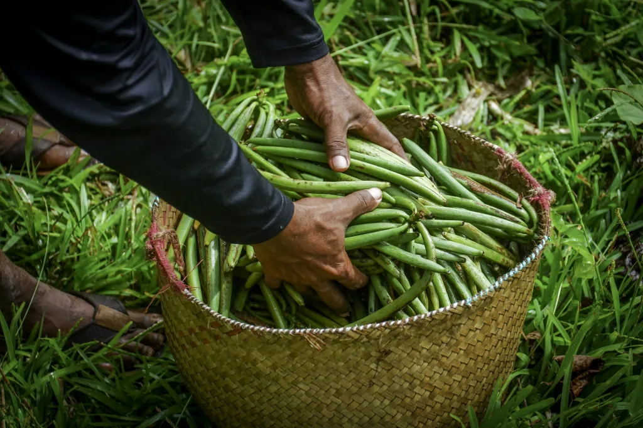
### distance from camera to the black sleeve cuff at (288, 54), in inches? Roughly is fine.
44 in.

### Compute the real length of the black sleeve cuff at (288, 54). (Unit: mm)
100 mm.

